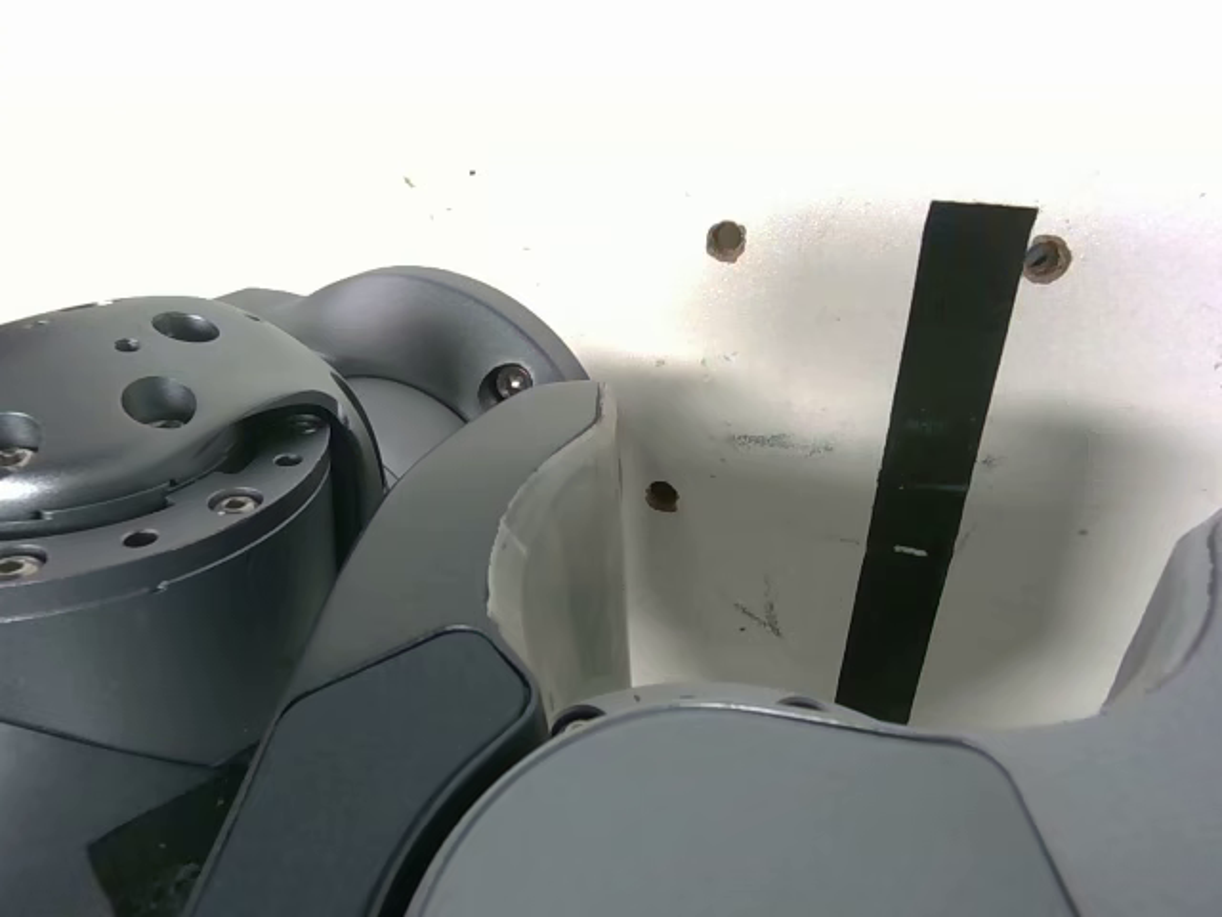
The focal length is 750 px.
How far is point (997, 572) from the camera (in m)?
0.179
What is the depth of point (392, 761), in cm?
6.4
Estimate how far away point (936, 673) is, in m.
0.195
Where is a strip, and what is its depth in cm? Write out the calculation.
Pixel: (936, 459)
Edges: (885, 448), (972, 467)
Size in pixels = √((972 − 885)² + (467 − 448)²) = 89 px
True size ≈ 2.0 cm
Depth = focal length × true size / size in pixels = 750 × 2.0 / 89 = 16.9 cm
